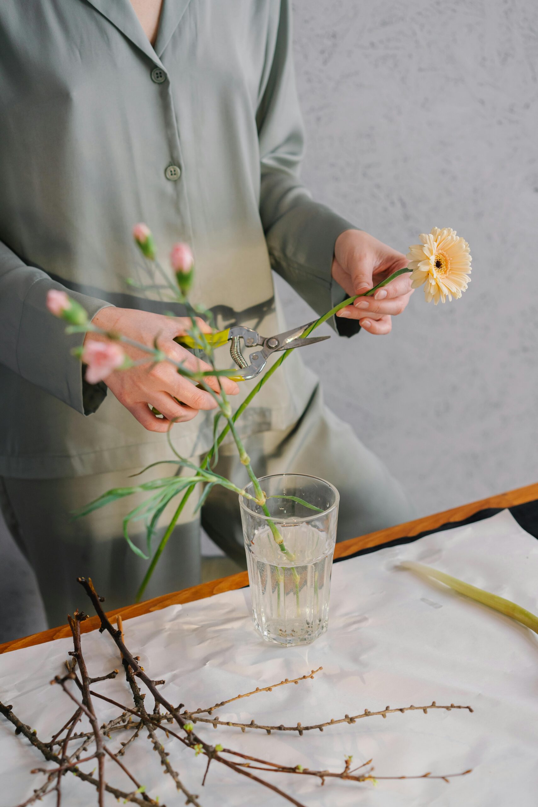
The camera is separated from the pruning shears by 29.0 in.
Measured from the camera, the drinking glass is 27.5 in away.
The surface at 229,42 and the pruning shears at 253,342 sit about 15.7 in from each other.
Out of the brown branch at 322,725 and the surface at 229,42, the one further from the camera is the surface at 229,42.
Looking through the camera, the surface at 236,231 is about 39.1 in away.
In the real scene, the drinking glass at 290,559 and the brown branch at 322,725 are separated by 5.4 in, point to point.
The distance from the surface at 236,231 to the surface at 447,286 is 15.7 in.
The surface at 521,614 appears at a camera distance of 28.7 in.
